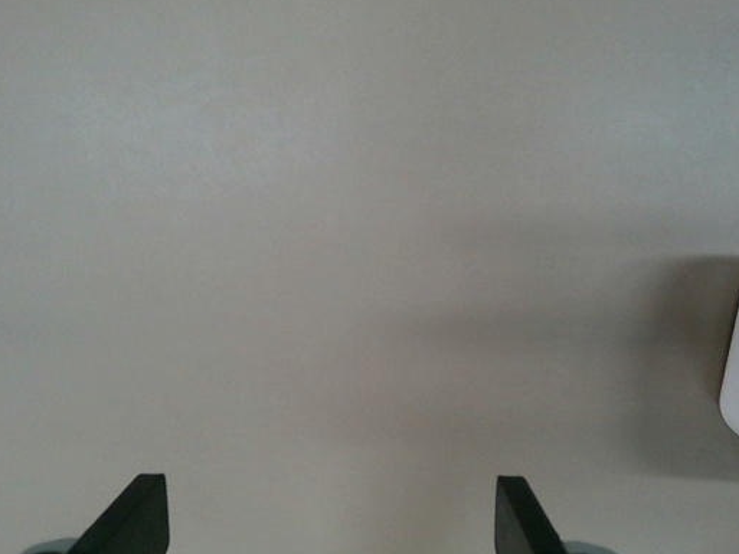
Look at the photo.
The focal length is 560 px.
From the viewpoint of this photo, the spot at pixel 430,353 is 61.2 cm away.
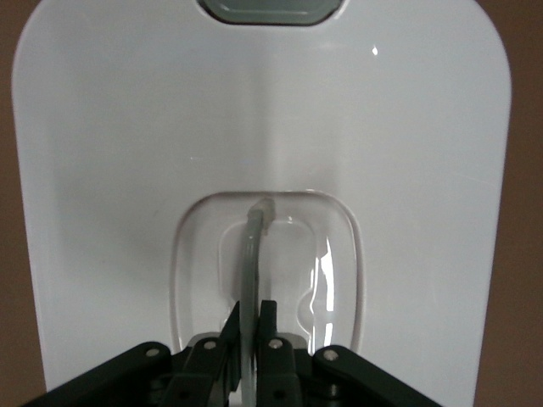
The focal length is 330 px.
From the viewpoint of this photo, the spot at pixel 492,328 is 21.2 cm away.
